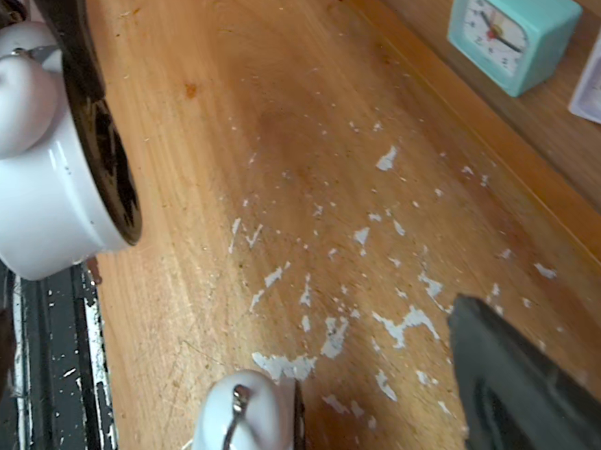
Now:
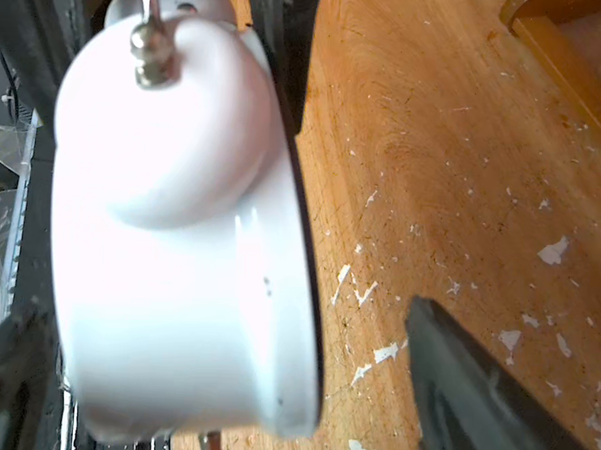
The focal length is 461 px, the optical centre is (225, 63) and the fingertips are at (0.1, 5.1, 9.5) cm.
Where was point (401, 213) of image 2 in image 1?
[275, 165]
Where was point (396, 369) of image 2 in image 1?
[282, 287]
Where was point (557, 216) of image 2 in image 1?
[387, 132]
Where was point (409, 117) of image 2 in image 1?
[274, 87]
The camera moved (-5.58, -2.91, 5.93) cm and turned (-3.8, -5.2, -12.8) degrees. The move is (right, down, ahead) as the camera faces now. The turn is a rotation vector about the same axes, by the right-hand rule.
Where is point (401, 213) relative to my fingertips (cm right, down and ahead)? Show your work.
Same point in image 1: (275, 165)
Lens distortion: small
Corrected for the turn = (275, 165) rotated by (3.8, 5.2, 12.8) degrees = (296, 148)
Shift in x = 296 - 401 = -105 px
Pixels from centre = 296 - 225 = 71 px
Depth = (focal length * move right - pixels from centre * move ahead) / shift = (461 * (-5.58) - 71 * 5.93) / (-105) = (-2572.38 - 421.03) / (-105) = -2993.41 / (-105) = 28.5 cm
Right of the camera ≈ 10.9 cm
Down from the camera ≈ 8.7 cm
Offset = (right, down, depth) - fingertips = (10.9, 8.7, 28.5) - (0.1, 5.1, 9.5) = (10.8, 3.6, 19.0) cm
If I closed now, would that point be between the fingertips? no
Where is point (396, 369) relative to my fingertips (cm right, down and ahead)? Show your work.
Same point in image 1: (282, 287)
Lens distortion: small
Corrected for the turn = (282, 287) rotated by (3.8, 5.2, 12.8) degrees = (275, 264)
Shift in x = 275 - 396 = -121 px
Pixels from centre = 275 - 225 = 50 px
Depth = (focal length * move right - pixels from centre * move ahead) / shift = (461 * (-5.58) - 50 * 5.93) / (-121) = (-2572.38 - 296.5) / (-121) = -2868.88 / (-121) = 23.7 cm
Right of the camera ≈ 8.8 cm
Down from the camera ≈ 14.7 cm
Offset = (right, down, depth) - fingertips = (8.8, 14.7, 23.7) - (0.1, 5.1, 9.5) = (8.7, 9.6, 14.2) cm
If I closed now, would that point be between the fingertips? no
